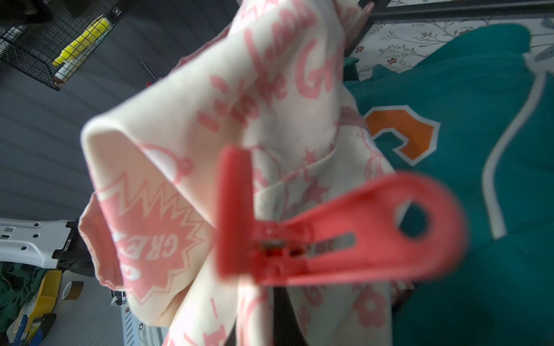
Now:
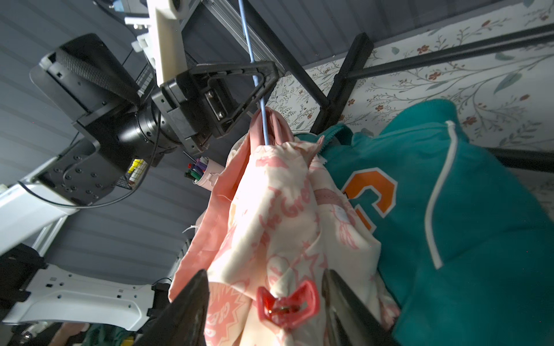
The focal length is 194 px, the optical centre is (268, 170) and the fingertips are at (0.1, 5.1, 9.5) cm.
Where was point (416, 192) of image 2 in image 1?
[472, 136]
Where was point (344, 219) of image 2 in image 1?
[376, 150]
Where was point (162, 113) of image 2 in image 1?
out of view
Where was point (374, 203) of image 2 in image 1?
[397, 149]
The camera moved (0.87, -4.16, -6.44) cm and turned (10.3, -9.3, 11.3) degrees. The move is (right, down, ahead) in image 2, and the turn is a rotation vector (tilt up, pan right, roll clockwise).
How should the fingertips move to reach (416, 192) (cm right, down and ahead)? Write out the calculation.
In image 1: (472, 136)
Lens distortion: small
With the camera's turn undone = (472, 136) rotated by (-10.3, 9.3, -11.3) degrees = (532, 118)
Disparity in x = 532 - 416 = 116 px
Pixels from centre = 532 - 268 = 264 px
Depth = (focal length × move right - pixels from centre × move ahead) / disparity = (194 × 0.87 - 264 × (-6.44)) / 116 = (168.78 - (-1700.16)) / 116 = 1868.94 / 116 = 16.1 cm
Right of the camera = (x - centre x) × depth / focal length = (416 - 268) × 16.1 / 194 = 12.3 cm
Down from the camera = (y - centre y) × depth / focal length = (192 - 170) × 16.1 / 194 = 1.8 cm
From the fingertips = (right, down, depth) - fingertips = (12.3, 1.8, 16.1) - (0.1, 5.1, 9.5) = (12.2, -3.3, 6.6) cm
If I closed now, would that point be between the fingertips? no
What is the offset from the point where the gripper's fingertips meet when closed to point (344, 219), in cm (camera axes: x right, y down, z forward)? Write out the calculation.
In image 1: (376, 150)
Lens distortion: small
With the camera's turn undone = (376, 150) rotated by (-10.3, 9.3, -11.3) degrees = (416, 158)
Disparity in x = 416 - 344 = 72 px
Pixels from centre = 416 - 268 = 148 px
Depth = (focal length × move right - pixels from centre × move ahead) / disparity = (194 × 0.87 - 148 × (-6.44)) / 72 = (168.78 - (-953.12)) / 72 = 1121.9 / 72 = 15.6 cm
Right of the camera ≈ 6.1 cm
Down from the camera ≈ 3.7 cm
From the fingertips = (right, down, depth) - fingertips = (6.1, 3.7, 15.6) - (0.1, 5.1, 9.5) = (6.0, -1.4, 6.1) cm
If I closed now, would that point be between the fingertips? no
